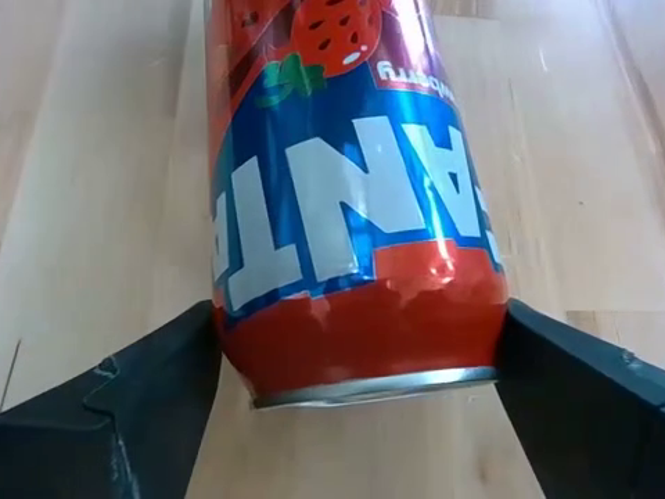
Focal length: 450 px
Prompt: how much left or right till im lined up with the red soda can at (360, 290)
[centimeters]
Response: 0.4 centimetres to the left

